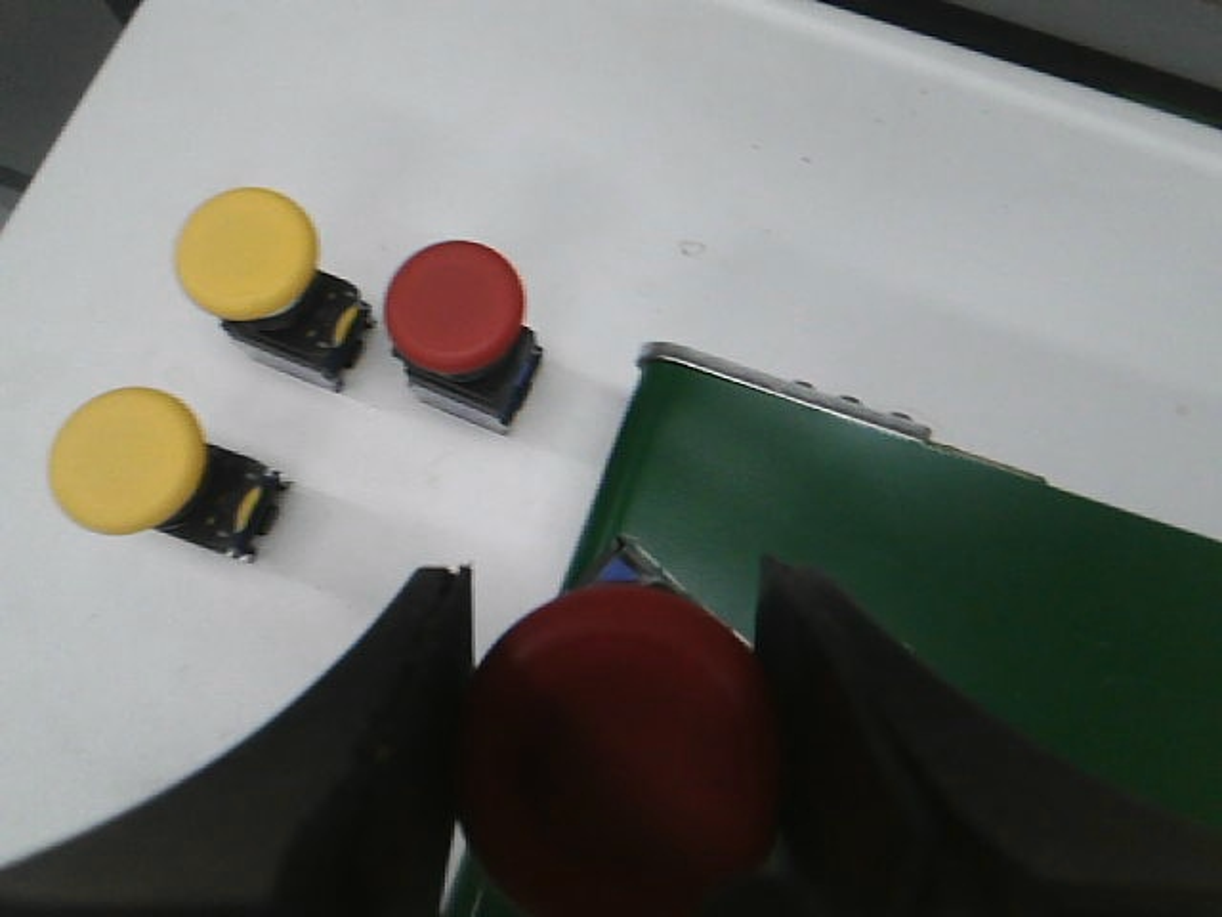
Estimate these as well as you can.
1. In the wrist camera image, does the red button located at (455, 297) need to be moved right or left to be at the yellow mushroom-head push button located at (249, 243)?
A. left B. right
A.
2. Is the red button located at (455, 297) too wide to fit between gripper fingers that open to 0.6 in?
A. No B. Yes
B.
